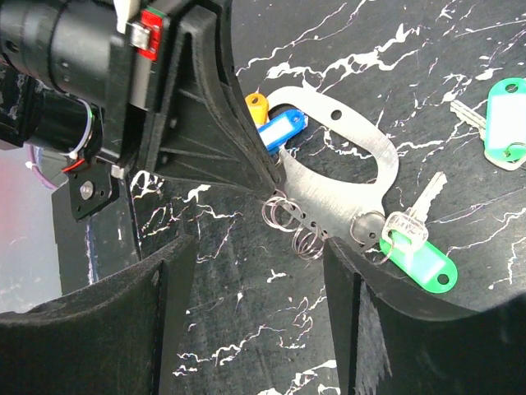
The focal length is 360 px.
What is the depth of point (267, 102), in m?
0.28
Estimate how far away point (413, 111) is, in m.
0.23
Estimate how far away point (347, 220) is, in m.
0.24
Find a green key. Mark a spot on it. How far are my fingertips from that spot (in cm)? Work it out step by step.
Where the fingertips would meet: at (257, 243), depth ≈ 14.9 cm
Green key: at (509, 143), depth ≈ 19.2 cm
Forward = object depth − fingertip depth = 19.2 − 14.9 = 4.3 cm
Right of the fingertips ≈ 13.5 cm
Down from the fingertips ≈ -4.9 cm
Straight-line distance = √(forward² + right² + down²) = √(4.3² + 13.5² + (-4.9)²) = 15.0 cm
